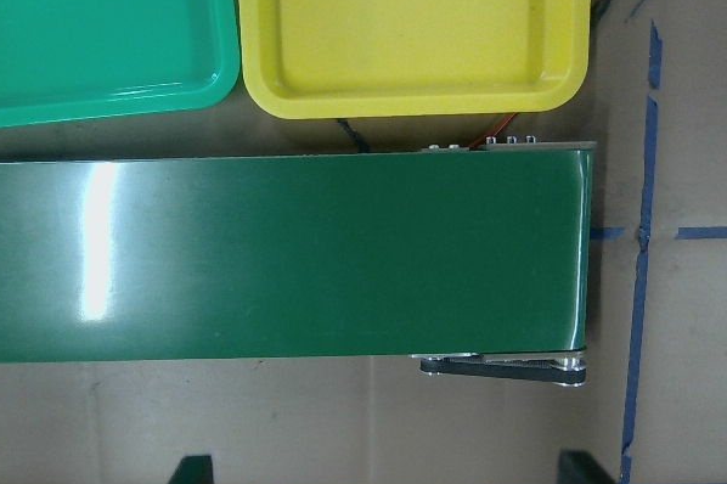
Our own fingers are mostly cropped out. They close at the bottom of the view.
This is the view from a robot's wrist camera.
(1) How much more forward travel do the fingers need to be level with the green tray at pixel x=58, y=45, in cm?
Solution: 31.2 centimetres
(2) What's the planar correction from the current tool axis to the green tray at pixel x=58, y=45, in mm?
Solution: 240 millimetres to the left and 204 millimetres up
